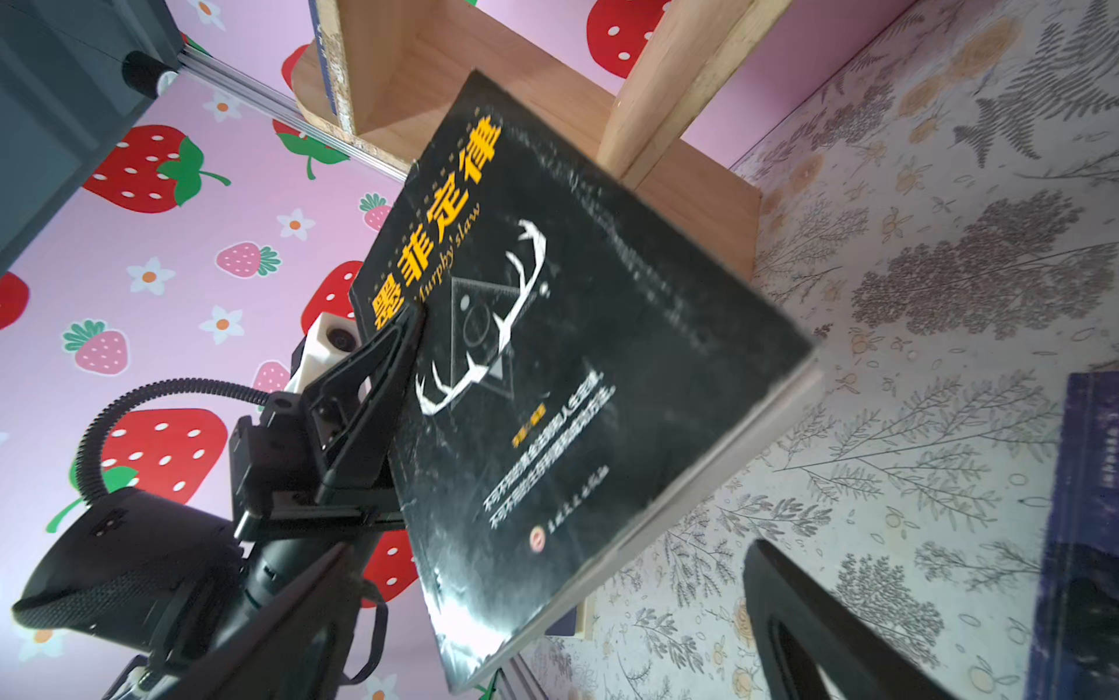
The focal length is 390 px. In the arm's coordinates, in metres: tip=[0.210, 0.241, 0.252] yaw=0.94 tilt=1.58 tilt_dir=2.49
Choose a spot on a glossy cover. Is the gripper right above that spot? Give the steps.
Glossy cover: pixel (576, 363)
Going straight down, the gripper lands: below the image
Error right in the image ≈ 0.030 m
Error up in the image ≈ 0.043 m
Image right, in the arm's axes = (cos(yaw), sin(yaw)) = (cos(0.94), sin(0.94)) = (0.590, 0.808)
Image up, in the arm's axes = (-sin(yaw), cos(yaw)) = (-0.808, 0.590)
Move = error right * image right + error up * image up = 0.030 * (0.590, 0.808) + 0.043 * (-0.808, 0.590) = (-0.017, 0.050) m
New position = tip + move = (0.210, 0.241) + (-0.017, 0.050) = (0.193, 0.291) m
Distance to move = sqrt((-0.017)^2 + 0.050^2) = 0.053 m
Lined up (within 0.02 m)? 0.053 >= 0.02, so no
